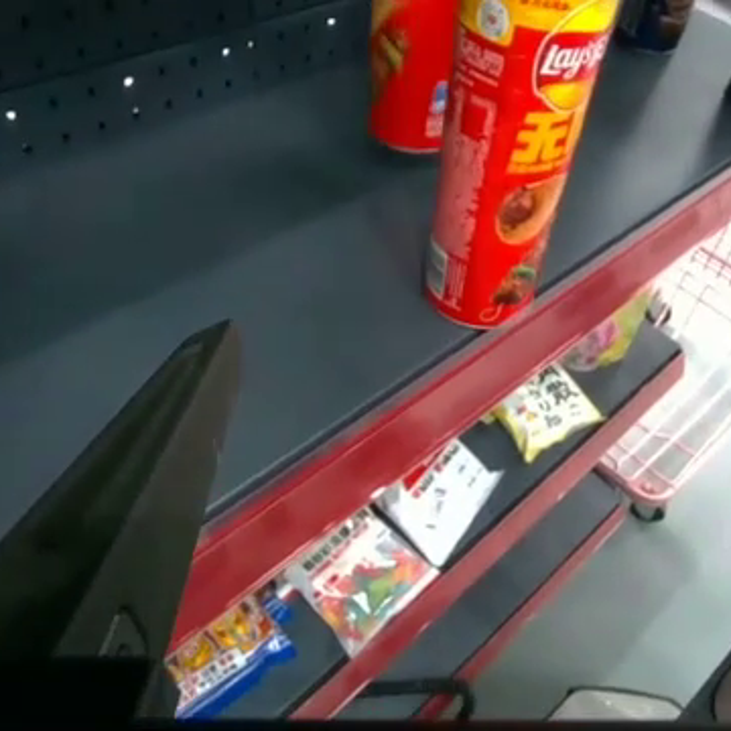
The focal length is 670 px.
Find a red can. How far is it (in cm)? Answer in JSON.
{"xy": [530, 41], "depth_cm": 27.4}
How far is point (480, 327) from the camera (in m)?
0.39
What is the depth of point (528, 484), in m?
0.81
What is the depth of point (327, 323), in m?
0.38
